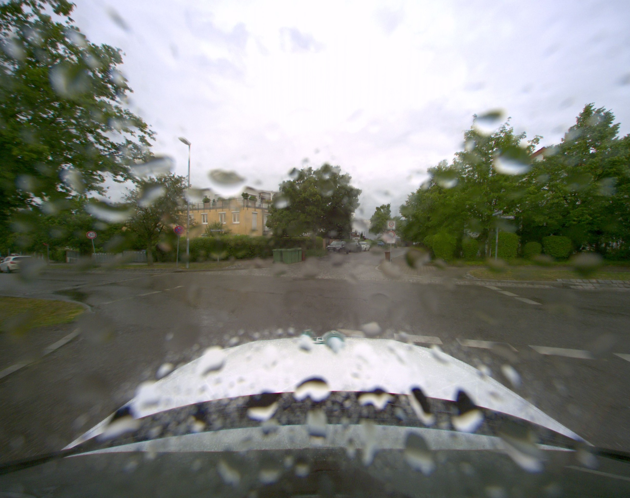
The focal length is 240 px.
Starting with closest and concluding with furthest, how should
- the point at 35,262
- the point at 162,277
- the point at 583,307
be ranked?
the point at 583,307, the point at 162,277, the point at 35,262

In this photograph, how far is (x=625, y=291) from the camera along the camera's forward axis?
7504 millimetres

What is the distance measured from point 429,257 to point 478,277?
1079cm

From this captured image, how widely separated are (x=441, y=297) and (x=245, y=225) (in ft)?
79.0

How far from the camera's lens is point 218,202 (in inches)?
1150

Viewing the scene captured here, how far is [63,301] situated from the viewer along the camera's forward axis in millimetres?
7032

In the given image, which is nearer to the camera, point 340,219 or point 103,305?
point 103,305

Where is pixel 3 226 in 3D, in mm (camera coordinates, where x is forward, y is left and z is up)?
(5665, 7594, 501)

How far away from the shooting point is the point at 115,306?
6.68m

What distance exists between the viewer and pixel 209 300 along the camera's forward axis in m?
6.88

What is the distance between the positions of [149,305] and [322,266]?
1103cm

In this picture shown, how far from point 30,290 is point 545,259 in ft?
91.5

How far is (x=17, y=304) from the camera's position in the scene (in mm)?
6647

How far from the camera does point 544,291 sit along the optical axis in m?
7.75

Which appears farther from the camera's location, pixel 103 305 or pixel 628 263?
pixel 628 263

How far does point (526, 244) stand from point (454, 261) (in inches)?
168

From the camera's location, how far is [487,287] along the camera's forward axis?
8.64 meters

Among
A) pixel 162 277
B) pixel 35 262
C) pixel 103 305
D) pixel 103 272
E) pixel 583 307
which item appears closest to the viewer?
pixel 583 307

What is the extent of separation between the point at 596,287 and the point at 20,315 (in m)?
17.0

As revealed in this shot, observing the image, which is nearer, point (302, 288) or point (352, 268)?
point (302, 288)

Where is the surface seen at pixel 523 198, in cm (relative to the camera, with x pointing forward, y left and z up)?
(1468, -1271, 300)

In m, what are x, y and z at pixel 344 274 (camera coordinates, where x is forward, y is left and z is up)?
(12.31, -1.32, -1.38)

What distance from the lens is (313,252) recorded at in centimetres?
2185
